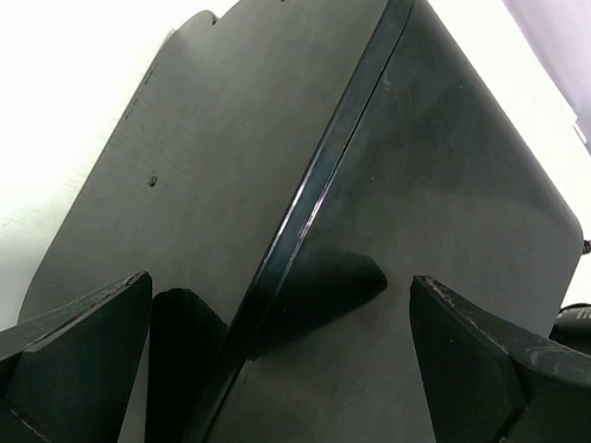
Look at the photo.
Prompt: What distance is there between the black back wall @ column 400, row 181 and the spot at column 513, row 343, in centimeters? No need to be exact. Digits only.
Response: 7

Prompt: depth of the black back wall @ column 400, row 181
In centimeters, please. No need to be exact. Digits only.
Response: 14

Prompt: Using depth, how far is the spot at column 563, row 97 from the spot at column 212, row 235, in centimeters? No need to be exact. Digits only.
Response: 61

